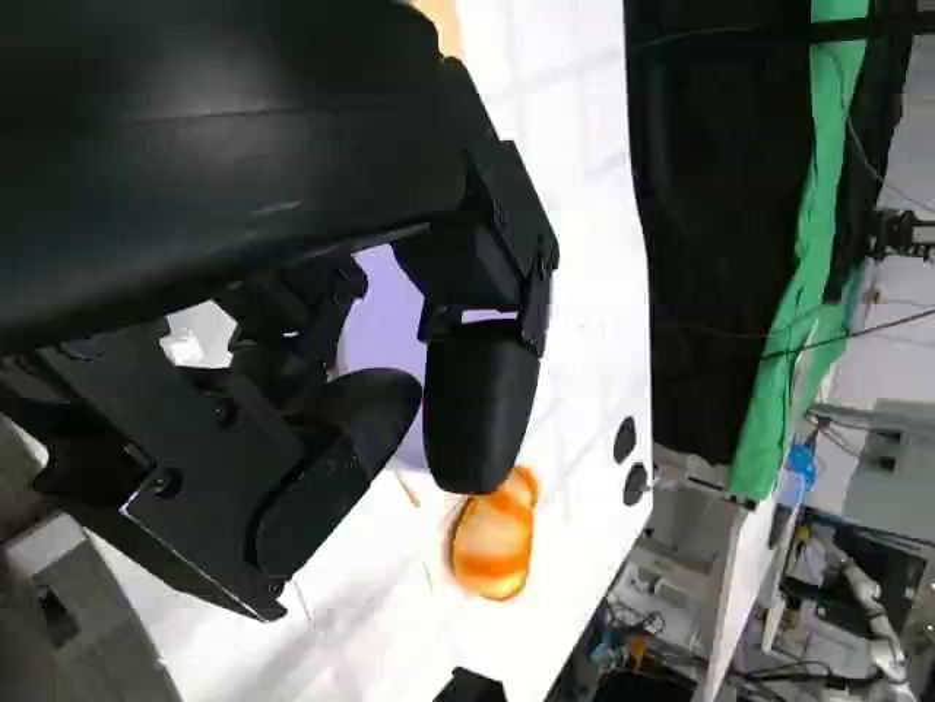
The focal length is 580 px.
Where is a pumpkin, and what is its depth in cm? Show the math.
Location: (493, 540)
Opposite edges: (450, 528), (533, 536)
Size in the image = √((533 − 450)² + (536 − 528)²) = 83 px
True size ≈ 6.1 cm
Distance from the camera = focal length × true size / size in the image = 580 × 6.1 / 83 = 42.6 cm
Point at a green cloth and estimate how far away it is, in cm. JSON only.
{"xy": [811, 233], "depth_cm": 83.0}
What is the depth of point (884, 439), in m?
1.321
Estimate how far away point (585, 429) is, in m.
0.575
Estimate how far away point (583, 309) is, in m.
0.528
